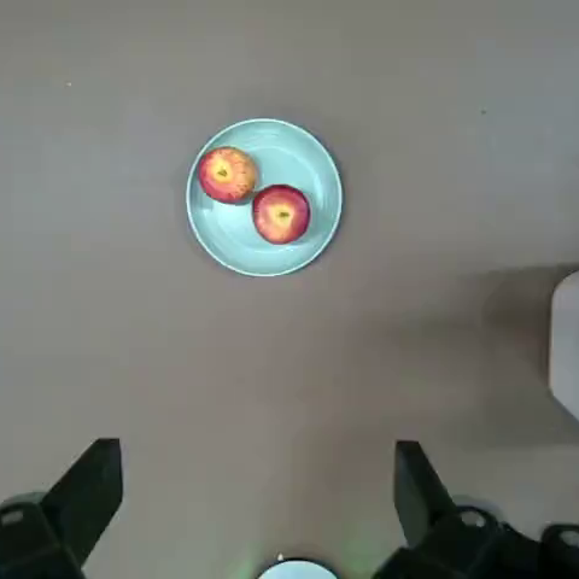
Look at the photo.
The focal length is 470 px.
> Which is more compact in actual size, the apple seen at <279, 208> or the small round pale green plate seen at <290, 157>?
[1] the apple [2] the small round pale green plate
1
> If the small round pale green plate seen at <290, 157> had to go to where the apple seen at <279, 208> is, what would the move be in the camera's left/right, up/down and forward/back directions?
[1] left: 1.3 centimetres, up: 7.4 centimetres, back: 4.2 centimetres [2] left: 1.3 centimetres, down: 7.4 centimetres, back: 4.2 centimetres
2
